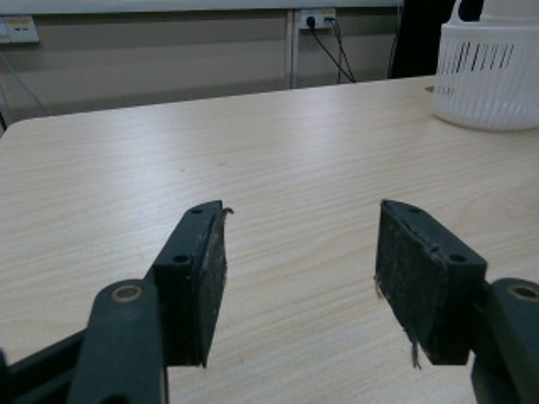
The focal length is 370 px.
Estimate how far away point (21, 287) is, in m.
0.193
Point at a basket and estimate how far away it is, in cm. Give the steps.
Location: (509, 66)
Edges: (503, 129), (521, 26)
Size in the image = √((521 − 503)² + (129 − 26)²) = 105 px
Actual size ≈ 10.2 cm
Depth = focal length × actual size ÷ size in the image = 370 × 10.2 ÷ 105 = 35.9 cm
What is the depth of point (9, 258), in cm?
21.3
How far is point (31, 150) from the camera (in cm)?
34.9
